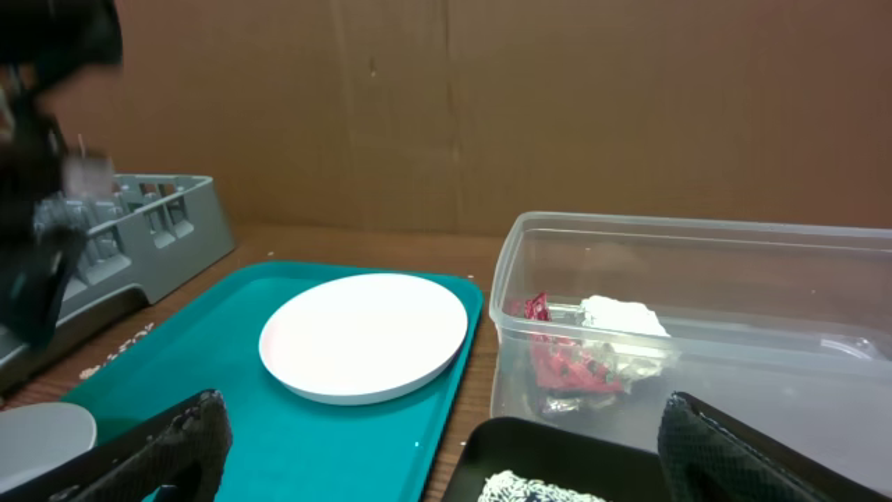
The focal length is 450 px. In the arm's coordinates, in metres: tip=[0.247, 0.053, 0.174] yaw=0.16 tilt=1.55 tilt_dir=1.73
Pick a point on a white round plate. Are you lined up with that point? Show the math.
White round plate: at (364, 336)
Spot straight below the gripper: below the image
Gap right in the image ≈ -0.080 m
Gap up in the image ≈ 0.270 m
Image right, in the arm's axes = (cos(yaw), sin(yaw)) = (cos(0.16), sin(0.16)) = (0.987, 0.159)
Image up, in the arm's axes = (-sin(yaw), cos(yaw)) = (-0.159, 0.987)
Move = gap right × image right + gap up × image up = -0.080 × (0.987, 0.159) + 0.270 × (-0.159, 0.987) = (-0.122, 0.254) m
Goal = tip + move = (0.247, 0.053) + (-0.122, 0.254) = (0.125, 0.307) m
Length of the move = √((-0.122)² + 0.254²) = 0.282 m
Lined up (within 0.02 m)? 0.282 ≥ 0.02, so no
